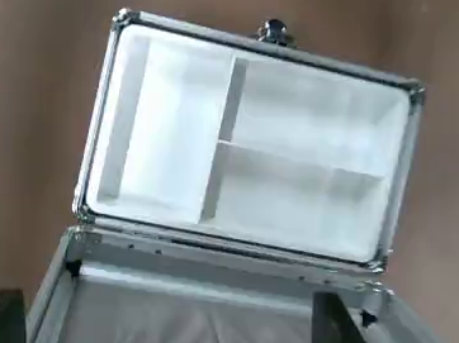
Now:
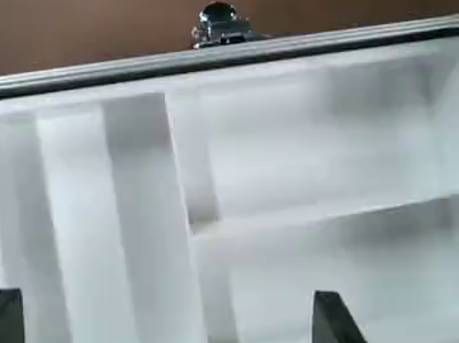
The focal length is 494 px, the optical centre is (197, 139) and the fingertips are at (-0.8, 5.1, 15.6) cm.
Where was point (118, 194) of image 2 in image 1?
[179, 104]
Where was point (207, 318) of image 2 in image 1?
[206, 191]
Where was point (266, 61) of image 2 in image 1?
[297, 63]
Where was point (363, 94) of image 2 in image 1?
[341, 102]
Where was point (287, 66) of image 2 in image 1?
[307, 70]
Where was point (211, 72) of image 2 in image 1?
[263, 56]
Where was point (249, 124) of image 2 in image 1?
[272, 94]
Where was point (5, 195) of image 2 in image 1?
[124, 81]
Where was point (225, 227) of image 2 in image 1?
[235, 143]
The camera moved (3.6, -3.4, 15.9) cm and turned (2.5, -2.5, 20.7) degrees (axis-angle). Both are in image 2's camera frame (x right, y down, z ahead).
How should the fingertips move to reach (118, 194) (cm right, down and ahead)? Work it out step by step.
In image 1: (179, 104)
Lens distortion: small
With the camera's turn undone = (179, 104) rotated by (-2.5, 2.5, -20.7) degrees = (193, 130)
Parallax in x = 193 - 118 = 75 px
Pixels from centre = 193 - 197 = -4 px
Depth = (focal length * move right - pixels from centre * move ahead) / parallax = (494 * 3.6 - (-4) * 15.9) / 75 = (1778.4 - (-63.6)) / 75 = 1842 / 75 = 24.6 cm
Right of the camera = (x - centre x) * depth / focal length = (118 - 197) * 24.6 / 494 = -3.9 cm
Down from the camera = (y - centre y) * depth / focal length = (194 - 139) * 24.6 / 494 = 2.7 cm
Offset = (right, down, depth) - fingertips = (-3.9, 2.7, 24.6) - (-0.8, 5.1, 15.6) = (-3.1, -2.4, 9.0) cm
Is that point where the fingertips would close? no
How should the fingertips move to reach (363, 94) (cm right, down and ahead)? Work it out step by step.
In image 1: (341, 102)
Lens distortion: small
With the camera's turn undone = (341, 102) rotated by (-2.5, 2.5, -20.7) degrees = (345, 70)
Parallax in y = 70 - 94 = -24 px
Pixels from centre = 70 - 139 = -69 px
Depth = (focal length * move down - pixels from centre * move ahead) / parallax = (494 * (-3.4) - (-69) * 15.9) / (-24) = (-1679.6 - (-1097.1)) / (-24) = -582.5 / (-24) = 24.3 cm
Right of the camera = (x - centre x) * depth / focal length = (363 - 197) * 24.3 / 494 = 8.2 cm
Down from the camera = (y - centre y) * depth / focal length = (94 - 139) * 24.3 / 494 = -2.2 cm
Offset = (right, down, depth) - fingertips = (8.2, -2.2, 24.3) - (-0.8, 5.1, 15.6) = (9.0, -7.3, 8.7) cm
Is that point where the fingertips would close? no
